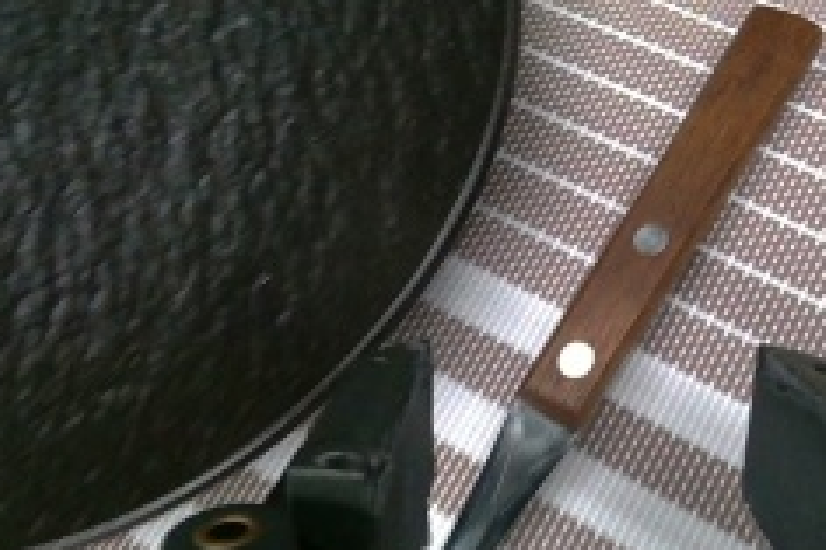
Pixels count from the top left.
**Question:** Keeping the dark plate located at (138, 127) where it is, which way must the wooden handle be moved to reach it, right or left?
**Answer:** Left

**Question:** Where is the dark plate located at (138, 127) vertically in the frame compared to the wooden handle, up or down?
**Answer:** Up

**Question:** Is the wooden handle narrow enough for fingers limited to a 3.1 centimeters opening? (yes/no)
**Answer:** Yes

